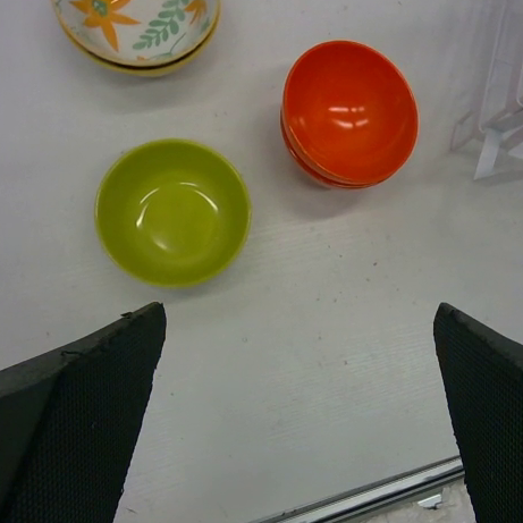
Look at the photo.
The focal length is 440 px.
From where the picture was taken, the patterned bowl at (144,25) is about 372 millimetres away.
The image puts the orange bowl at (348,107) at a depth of 379 millimetres.
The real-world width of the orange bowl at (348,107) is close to 102 millimetres.
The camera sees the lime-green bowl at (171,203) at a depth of 367 millimetres.
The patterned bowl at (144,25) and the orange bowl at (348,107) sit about 187 millimetres from each other.
